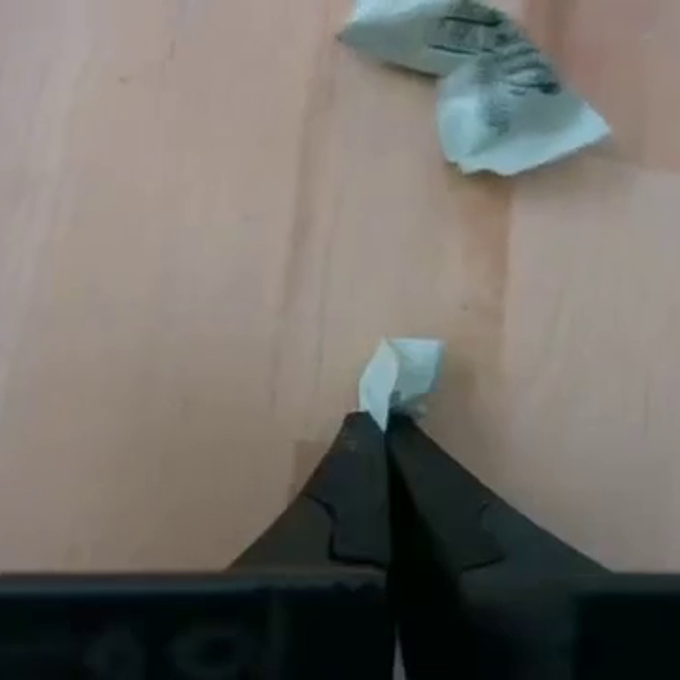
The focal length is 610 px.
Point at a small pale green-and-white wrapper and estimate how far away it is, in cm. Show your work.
Pixel: (401, 374)
Endpoints: (376, 420), (420, 339)
Size in the image = √((420 - 376)² + (420 - 339)²) = 92 px
Real size ≈ 1.5 cm
Depth = focal length · real size / size in the image = 610 · 1.5 / 92 = 9.9 cm
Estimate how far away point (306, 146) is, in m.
0.109
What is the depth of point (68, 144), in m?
0.101
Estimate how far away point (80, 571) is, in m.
0.092
